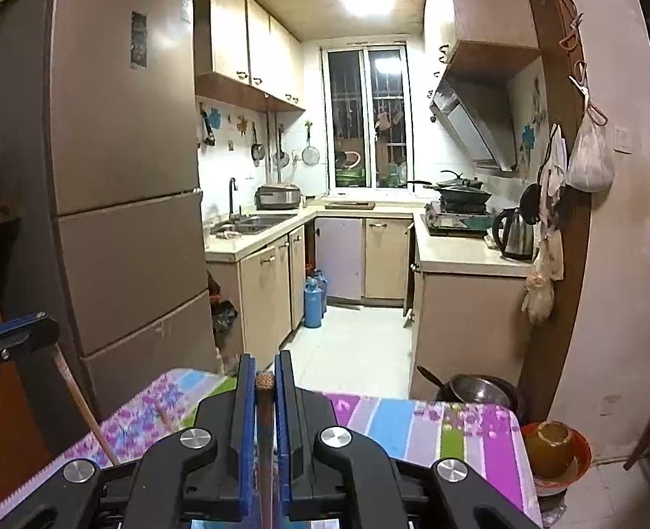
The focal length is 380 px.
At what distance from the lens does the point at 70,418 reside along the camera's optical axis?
0.833 metres

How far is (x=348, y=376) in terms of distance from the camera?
6.787 ft

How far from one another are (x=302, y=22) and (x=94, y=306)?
270.0 cm

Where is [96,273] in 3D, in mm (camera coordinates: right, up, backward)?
(-535, -22, -782)

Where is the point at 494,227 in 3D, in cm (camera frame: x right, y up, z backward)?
(72.5, 15.2, -150.3)

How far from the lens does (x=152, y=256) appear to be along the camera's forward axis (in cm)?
96.8

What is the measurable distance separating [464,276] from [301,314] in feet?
4.795

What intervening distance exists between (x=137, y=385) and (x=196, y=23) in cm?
168.9

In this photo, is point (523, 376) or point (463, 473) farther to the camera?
point (523, 376)

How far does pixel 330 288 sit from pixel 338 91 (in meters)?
1.747

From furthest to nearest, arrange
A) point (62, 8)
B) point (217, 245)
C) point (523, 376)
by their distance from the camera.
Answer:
point (217, 245)
point (523, 376)
point (62, 8)

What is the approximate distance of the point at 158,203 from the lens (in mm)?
979

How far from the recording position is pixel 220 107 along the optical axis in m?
2.452

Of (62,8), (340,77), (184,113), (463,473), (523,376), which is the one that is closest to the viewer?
(463,473)

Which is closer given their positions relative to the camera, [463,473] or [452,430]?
[463,473]

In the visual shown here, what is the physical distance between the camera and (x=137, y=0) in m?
0.762

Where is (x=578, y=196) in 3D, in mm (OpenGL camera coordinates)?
(854, 216, -1047)

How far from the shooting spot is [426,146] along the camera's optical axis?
10.195 feet

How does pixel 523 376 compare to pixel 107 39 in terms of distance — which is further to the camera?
pixel 523 376

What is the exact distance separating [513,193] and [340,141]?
6.175ft

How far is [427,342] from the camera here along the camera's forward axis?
1.548 metres

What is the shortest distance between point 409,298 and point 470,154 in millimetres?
1131

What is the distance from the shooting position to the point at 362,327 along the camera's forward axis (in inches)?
107.37
